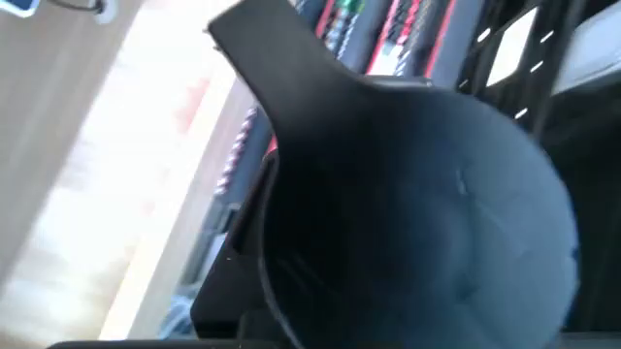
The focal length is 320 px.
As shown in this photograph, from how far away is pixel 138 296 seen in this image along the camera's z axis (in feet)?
1.107

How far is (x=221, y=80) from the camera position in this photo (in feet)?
1.197
